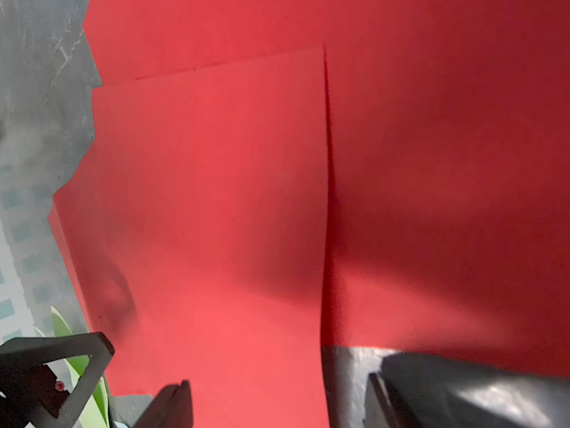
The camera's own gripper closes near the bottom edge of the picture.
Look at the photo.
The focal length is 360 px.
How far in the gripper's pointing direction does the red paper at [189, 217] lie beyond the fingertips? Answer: For the fingertips to be even with the red paper at [189, 217], the arm must advance 2.6 in.
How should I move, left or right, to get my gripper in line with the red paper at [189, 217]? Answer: In this image, the red paper at [189, 217] sits on the gripper's left.
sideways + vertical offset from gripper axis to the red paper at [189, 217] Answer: The in-plane displacement from the gripper axis to the red paper at [189, 217] amounts to 1.4 in left and 0.8 in up.
